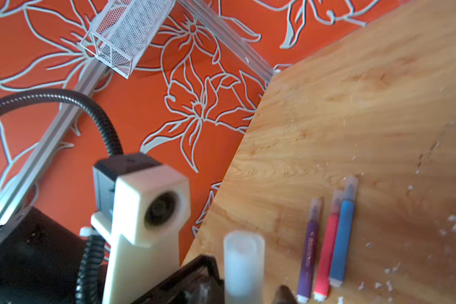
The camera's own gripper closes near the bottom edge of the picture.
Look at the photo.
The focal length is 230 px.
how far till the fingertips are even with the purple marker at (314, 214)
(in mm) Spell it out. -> Two hundred thirteen millimetres.
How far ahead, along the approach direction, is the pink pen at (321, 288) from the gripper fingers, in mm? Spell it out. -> One hundred twenty-one millimetres.
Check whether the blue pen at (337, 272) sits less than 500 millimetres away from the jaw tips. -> Yes.
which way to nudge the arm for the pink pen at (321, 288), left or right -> Right.
